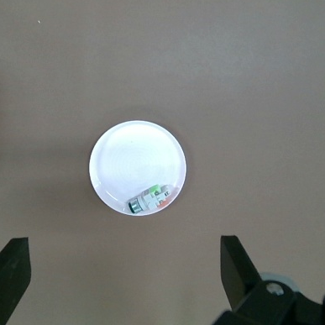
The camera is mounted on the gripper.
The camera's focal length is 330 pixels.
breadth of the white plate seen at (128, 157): 18.5 cm
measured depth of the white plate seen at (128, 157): 63.1 cm
